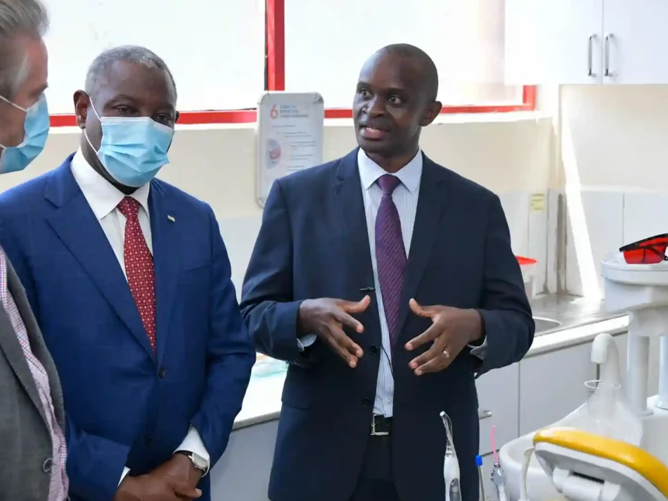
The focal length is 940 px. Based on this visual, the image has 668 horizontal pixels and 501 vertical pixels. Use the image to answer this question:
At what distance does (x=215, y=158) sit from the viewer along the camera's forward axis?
2.79m

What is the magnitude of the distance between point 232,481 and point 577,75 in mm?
1971

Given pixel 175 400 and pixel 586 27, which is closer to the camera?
pixel 175 400

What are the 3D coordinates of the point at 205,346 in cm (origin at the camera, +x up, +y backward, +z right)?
(-19, -187, -26)

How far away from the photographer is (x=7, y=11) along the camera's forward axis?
1.26 meters

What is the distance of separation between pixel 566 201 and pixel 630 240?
340mm

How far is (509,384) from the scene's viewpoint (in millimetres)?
2897

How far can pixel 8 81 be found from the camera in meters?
1.26

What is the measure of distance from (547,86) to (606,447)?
2.83 meters

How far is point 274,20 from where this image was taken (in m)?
3.00

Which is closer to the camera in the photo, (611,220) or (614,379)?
(614,379)

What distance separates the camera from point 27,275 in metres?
1.69

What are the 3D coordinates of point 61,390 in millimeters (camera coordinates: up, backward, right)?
(-224, -1502, -434)

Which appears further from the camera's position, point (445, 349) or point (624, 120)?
point (624, 120)

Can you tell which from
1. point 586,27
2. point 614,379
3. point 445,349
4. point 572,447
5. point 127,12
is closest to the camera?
point 572,447

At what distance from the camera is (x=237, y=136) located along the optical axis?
283 cm

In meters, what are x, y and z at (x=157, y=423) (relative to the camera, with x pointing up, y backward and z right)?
(-0.32, -1.75, -0.33)

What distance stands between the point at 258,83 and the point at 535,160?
1.33 meters

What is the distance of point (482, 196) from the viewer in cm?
211

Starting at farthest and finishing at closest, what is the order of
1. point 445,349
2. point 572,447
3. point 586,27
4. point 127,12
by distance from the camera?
point 586,27 > point 127,12 > point 445,349 > point 572,447

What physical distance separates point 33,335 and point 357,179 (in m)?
0.88

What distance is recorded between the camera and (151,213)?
1844 millimetres

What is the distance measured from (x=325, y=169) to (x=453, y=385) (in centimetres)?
55
